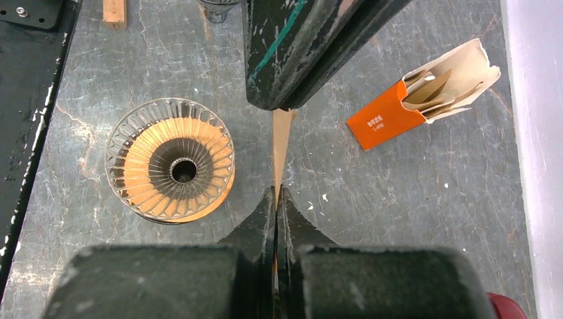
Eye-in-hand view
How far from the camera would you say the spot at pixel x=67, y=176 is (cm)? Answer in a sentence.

From the lens, the spot at pixel x=67, y=176 is about 33.2 cm away.

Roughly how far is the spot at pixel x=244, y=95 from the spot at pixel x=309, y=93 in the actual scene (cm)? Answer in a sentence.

The estimated distance from the spot at pixel x=309, y=93 to the spot at pixel x=244, y=95 is 32.8 cm.

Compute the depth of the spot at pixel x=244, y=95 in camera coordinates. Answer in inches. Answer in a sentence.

In this image, the depth of the spot at pixel x=244, y=95 is roughly 15.8 in.

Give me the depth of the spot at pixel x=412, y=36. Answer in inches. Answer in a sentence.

The camera is separated from the spot at pixel x=412, y=36 by 19.3 in.

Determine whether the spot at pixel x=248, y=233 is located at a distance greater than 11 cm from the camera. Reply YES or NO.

NO

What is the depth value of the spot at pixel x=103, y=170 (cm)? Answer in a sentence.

The distance from the camera to the spot at pixel x=103, y=170 is 34.2 cm.

